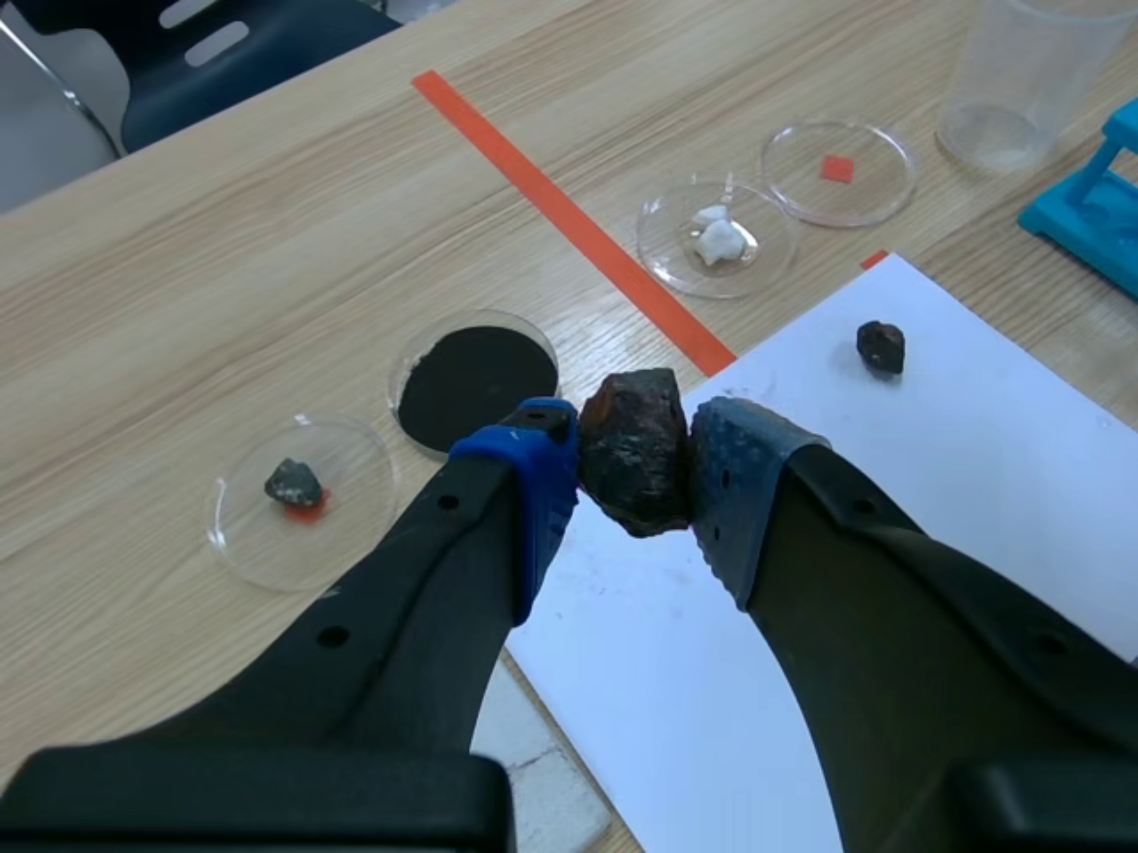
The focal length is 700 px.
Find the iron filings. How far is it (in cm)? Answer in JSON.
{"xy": [475, 379], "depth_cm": 36.9}
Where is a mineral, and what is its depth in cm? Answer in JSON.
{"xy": [633, 450], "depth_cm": 14.0}
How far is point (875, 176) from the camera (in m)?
0.424
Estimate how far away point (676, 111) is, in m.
0.466
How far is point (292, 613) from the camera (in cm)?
31.7
